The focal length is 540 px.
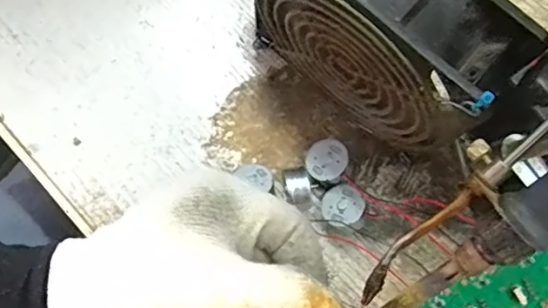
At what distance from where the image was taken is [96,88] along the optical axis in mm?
318

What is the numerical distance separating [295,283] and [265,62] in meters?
0.155

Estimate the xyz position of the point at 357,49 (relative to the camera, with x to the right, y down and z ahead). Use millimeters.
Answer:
(37, -46, 237)

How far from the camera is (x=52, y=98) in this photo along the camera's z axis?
0.316 m

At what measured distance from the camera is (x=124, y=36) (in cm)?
32.4

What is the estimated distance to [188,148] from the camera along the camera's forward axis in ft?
1.031

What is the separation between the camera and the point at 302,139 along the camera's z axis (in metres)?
0.320

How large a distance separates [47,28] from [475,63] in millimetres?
244

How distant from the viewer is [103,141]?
0.313 metres

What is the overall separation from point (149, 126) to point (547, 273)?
0.216m

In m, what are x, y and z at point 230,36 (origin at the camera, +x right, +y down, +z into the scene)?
(-0.026, -0.072, 0.329)

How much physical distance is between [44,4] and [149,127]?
9.9cm

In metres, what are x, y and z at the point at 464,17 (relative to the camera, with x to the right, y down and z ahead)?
(0.076, -0.054, 0.216)

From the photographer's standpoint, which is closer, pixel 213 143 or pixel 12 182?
pixel 213 143

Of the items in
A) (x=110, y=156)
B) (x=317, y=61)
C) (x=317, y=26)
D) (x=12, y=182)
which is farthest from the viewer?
(x=12, y=182)

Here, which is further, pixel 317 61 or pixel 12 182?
pixel 12 182

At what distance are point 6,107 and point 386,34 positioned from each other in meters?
0.225

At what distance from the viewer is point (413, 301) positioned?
0.212 metres

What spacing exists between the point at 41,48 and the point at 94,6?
0.040 metres

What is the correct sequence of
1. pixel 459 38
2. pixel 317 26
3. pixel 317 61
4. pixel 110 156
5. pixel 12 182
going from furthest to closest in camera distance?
pixel 12 182 → pixel 110 156 → pixel 317 61 → pixel 317 26 → pixel 459 38

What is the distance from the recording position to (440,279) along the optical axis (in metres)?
0.205

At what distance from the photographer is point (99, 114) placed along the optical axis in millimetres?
316

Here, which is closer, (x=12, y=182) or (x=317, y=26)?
(x=317, y=26)
